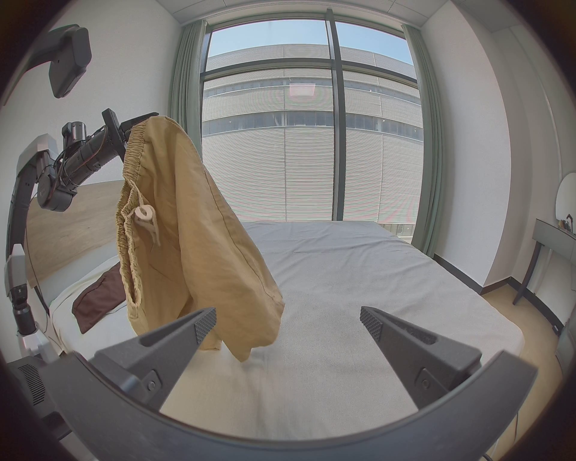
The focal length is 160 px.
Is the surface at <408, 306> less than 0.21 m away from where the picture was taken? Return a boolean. false
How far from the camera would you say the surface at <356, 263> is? approx. 0.68 m
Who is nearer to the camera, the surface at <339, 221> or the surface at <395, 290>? the surface at <395, 290>
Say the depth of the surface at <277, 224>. approx. 1.36 m
